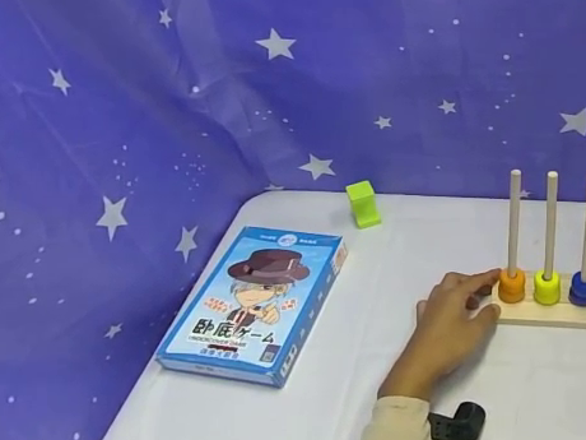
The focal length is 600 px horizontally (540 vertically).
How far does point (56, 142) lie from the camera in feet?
1.89

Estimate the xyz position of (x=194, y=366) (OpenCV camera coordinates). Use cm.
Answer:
(-8.8, 15.7, 67.6)

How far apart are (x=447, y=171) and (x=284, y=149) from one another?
0.21 metres

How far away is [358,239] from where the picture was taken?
0.78m

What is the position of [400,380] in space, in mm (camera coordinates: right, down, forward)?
(95, 157, 550)

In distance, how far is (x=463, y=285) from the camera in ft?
2.04

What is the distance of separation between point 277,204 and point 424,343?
333 mm

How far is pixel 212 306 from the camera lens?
28.05 inches

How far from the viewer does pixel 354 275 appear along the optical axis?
736 millimetres

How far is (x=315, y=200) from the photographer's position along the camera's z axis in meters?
0.82

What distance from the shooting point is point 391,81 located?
0.65 metres

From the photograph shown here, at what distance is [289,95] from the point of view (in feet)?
2.35

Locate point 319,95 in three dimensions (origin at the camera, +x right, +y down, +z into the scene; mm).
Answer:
(28, -159, 704)

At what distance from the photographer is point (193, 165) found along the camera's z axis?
770 mm

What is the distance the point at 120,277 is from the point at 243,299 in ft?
0.39
